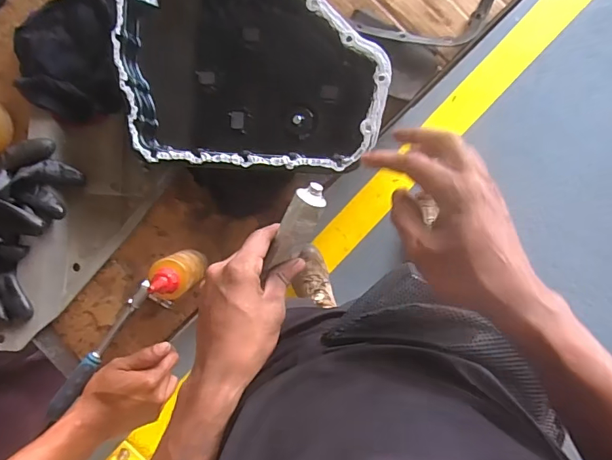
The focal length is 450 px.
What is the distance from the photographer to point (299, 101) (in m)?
0.545

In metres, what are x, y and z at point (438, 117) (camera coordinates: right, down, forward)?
(0.384, -0.330, 1.365)

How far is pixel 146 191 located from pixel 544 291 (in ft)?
1.458

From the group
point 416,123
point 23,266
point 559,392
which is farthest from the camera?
point 416,123

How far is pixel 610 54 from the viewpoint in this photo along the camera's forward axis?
141.1 cm

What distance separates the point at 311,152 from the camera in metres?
0.547

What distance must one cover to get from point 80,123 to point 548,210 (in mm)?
1591

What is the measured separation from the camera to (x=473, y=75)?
133.1 centimetres

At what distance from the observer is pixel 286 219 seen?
0.422 meters

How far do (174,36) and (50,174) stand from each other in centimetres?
22.9

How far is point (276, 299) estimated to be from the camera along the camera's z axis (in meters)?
0.405

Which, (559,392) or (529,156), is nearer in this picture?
(559,392)

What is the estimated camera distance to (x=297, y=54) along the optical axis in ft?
1.769

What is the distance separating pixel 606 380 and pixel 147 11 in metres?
0.575

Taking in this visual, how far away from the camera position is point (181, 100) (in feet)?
1.792

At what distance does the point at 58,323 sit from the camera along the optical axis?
22.42 inches

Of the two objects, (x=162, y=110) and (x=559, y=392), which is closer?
(x=559, y=392)

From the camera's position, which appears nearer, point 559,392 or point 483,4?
point 559,392

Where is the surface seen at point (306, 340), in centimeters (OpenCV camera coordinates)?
(0.0, 11.2, 46.0)

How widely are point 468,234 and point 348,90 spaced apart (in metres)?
0.271

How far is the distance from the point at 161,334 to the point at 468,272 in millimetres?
392

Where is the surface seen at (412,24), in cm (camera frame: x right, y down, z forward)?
(12.5, -24.3, 54.7)

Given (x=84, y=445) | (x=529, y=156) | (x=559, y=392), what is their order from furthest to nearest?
1. (x=529, y=156)
2. (x=84, y=445)
3. (x=559, y=392)
